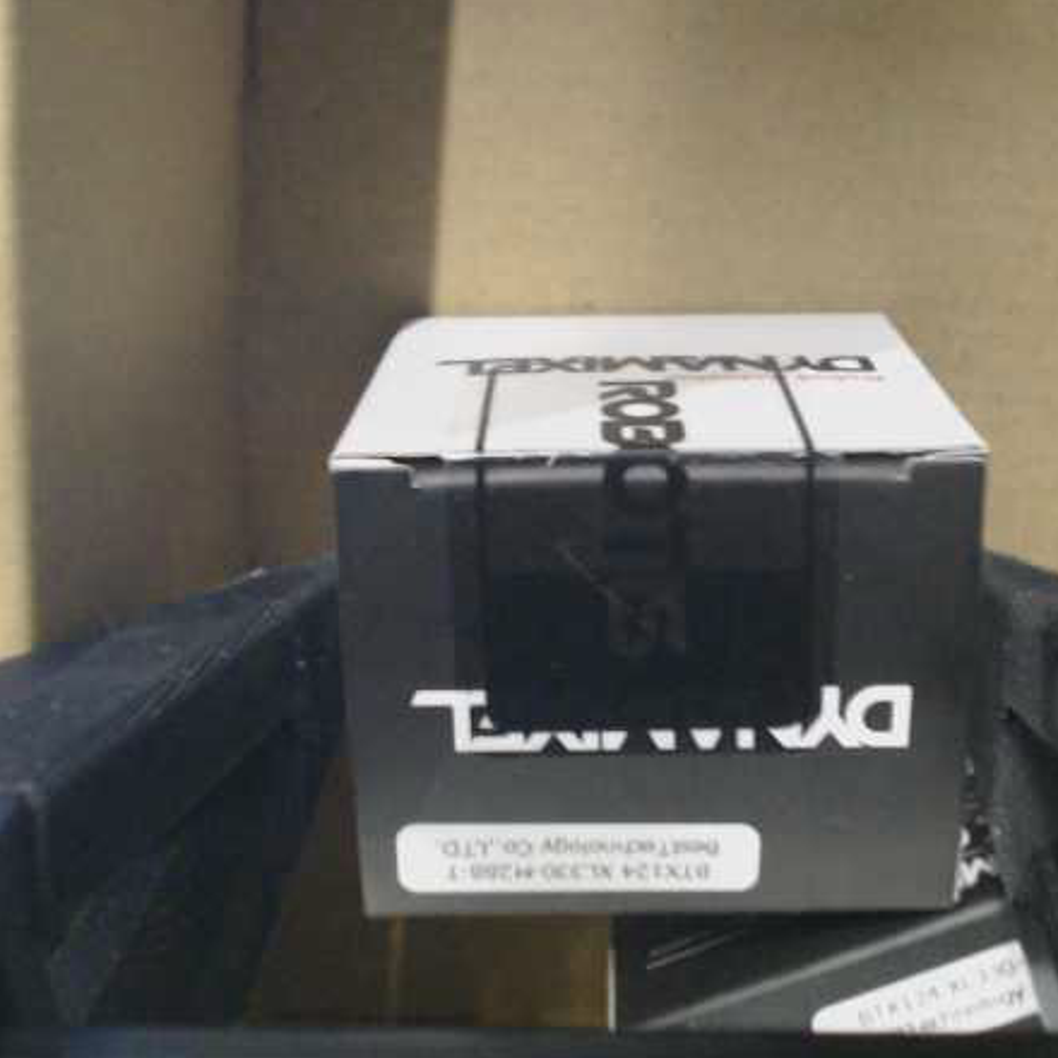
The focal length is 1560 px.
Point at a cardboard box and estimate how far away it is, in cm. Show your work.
Pixel: (660, 556)
Edges: (344, 617), (974, 611)
Span in the image = √((974 - 344)² + (617 - 611)²) = 630 px
True span ≈ 5.7 cm
Depth = focal length · true span / span in the image = 1560 · 5.7 / 630 = 14.1 cm
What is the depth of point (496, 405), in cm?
15.0
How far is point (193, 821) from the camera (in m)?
0.127
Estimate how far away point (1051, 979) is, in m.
0.125
